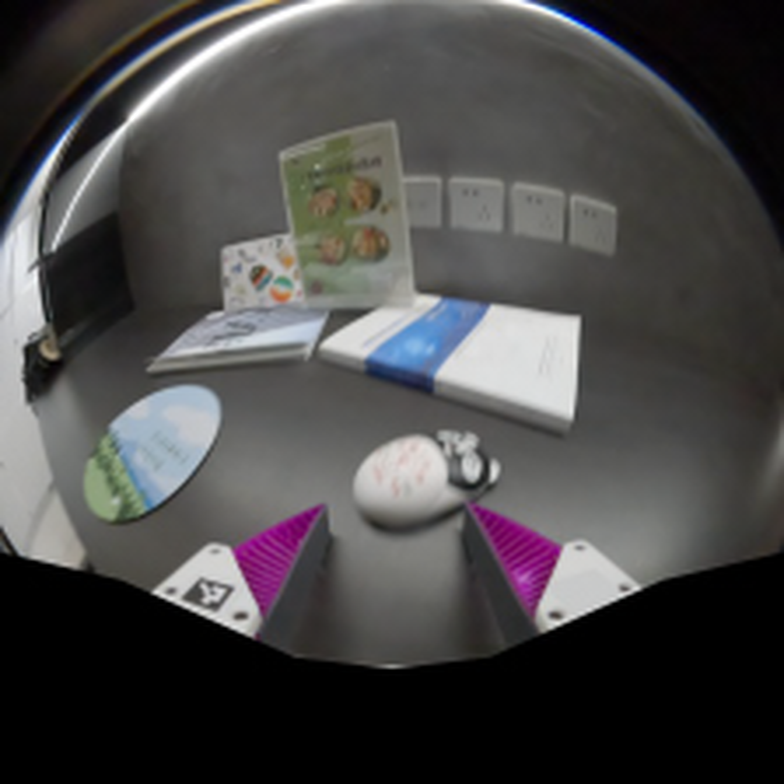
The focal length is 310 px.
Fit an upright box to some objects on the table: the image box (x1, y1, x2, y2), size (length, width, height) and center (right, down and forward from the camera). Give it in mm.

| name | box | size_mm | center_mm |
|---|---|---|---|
| white computer mouse | [354, 430, 500, 528] | [104, 56, 34] | [25, 62, 211] |

